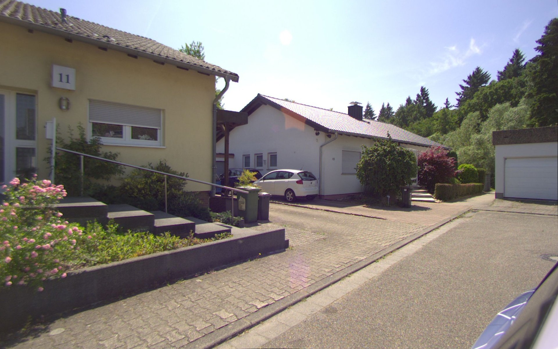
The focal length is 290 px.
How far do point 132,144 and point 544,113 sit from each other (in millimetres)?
42078

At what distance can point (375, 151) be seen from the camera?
44.2 ft

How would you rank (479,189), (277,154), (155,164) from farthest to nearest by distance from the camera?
(479,189)
(277,154)
(155,164)

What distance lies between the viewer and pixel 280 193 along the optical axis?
14.6m

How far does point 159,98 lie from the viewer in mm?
7422

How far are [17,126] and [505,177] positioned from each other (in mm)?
20170

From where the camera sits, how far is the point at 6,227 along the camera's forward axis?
3046 mm

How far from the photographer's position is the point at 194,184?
26.4 ft

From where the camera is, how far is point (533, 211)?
11.3 m

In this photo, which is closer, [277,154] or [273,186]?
[273,186]

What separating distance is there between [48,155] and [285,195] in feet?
33.0

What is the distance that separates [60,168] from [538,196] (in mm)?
19705

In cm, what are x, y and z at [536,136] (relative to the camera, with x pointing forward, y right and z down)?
(1451, 1311, -168)

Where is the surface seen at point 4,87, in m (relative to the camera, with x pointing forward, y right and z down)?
(5.68, -5.32, -1.57)

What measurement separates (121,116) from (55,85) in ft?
4.60

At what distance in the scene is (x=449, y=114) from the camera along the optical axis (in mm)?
75629

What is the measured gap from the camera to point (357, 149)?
17435mm

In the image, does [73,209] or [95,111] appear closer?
[73,209]

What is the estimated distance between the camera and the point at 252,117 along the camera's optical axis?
20579mm

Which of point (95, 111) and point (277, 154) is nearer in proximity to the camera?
point (95, 111)

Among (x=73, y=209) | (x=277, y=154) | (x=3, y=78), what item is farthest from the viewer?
(x=277, y=154)

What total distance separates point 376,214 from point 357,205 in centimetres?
253

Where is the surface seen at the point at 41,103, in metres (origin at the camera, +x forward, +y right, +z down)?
(5.86, -4.74, -1.33)
